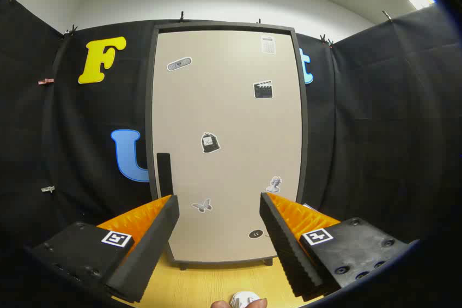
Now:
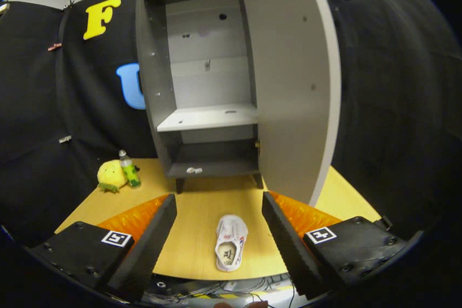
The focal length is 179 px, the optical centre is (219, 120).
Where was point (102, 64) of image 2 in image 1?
[95, 120]
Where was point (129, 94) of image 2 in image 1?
[124, 163]
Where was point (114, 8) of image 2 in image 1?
[117, 52]
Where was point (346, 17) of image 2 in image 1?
[360, 83]
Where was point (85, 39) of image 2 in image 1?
[79, 83]
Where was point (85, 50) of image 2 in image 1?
[78, 95]
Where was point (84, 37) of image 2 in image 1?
[79, 80]
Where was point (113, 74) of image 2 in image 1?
[106, 135]
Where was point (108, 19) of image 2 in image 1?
[108, 64]
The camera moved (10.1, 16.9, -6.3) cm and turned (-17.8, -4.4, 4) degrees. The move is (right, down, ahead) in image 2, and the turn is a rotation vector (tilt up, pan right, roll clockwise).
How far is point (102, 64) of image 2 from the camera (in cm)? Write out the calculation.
Match in image 1: (95, 120)
Lens distortion: too large to triangulate
Depth by eye ~ 81.4 cm
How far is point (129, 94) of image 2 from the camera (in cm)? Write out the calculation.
Match in image 1: (124, 163)
Lens distortion: too large to triangulate
Depth by eye ~ 88.5 cm
